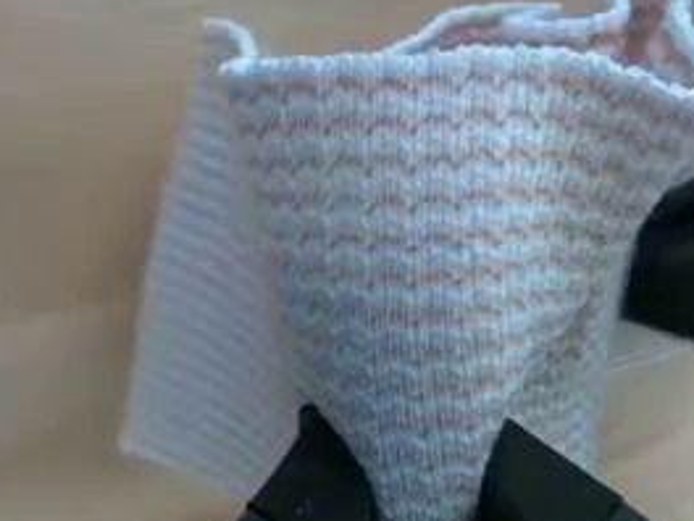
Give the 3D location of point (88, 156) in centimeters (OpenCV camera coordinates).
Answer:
(-5.2, -2.1, 16.8)

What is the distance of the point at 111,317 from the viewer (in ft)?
0.586

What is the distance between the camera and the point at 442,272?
3.36 inches

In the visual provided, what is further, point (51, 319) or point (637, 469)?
point (637, 469)

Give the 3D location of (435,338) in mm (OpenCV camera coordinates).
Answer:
(9, 8, 85)

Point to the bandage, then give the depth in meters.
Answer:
(445,251), 0.085 meters

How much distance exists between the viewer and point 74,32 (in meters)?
0.161

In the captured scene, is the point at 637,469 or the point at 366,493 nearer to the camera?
the point at 366,493

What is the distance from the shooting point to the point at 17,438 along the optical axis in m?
0.175

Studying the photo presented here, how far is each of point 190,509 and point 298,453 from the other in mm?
126

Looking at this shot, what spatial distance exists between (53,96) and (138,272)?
40mm

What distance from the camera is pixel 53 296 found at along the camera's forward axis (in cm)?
17.1

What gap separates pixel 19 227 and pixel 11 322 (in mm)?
20

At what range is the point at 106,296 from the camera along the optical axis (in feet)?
0.581

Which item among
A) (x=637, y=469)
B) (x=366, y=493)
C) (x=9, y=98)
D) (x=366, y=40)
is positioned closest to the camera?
(x=366, y=493)

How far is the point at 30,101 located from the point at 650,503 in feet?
0.752

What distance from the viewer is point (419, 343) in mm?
85

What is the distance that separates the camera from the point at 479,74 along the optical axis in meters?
0.083
